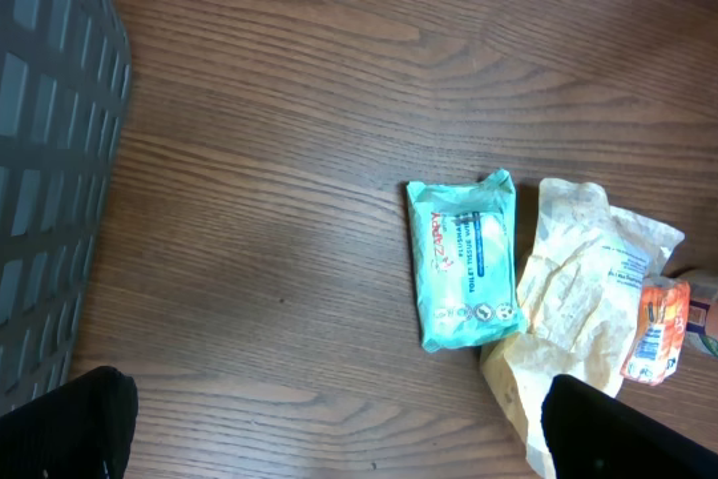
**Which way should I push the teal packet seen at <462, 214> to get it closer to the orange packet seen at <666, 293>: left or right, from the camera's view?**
right

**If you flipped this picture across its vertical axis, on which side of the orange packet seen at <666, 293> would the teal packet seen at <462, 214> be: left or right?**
right

